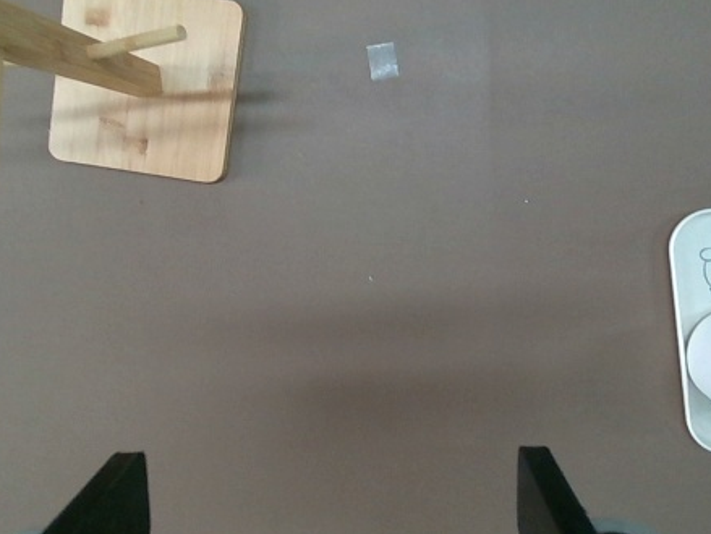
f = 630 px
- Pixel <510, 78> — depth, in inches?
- 20.8 in
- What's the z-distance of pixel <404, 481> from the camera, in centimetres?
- 58.9 cm
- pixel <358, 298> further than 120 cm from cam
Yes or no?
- no
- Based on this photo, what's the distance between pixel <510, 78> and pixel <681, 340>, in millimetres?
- 274 mm
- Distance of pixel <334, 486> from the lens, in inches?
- 23.5 in
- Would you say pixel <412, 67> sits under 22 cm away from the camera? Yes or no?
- no
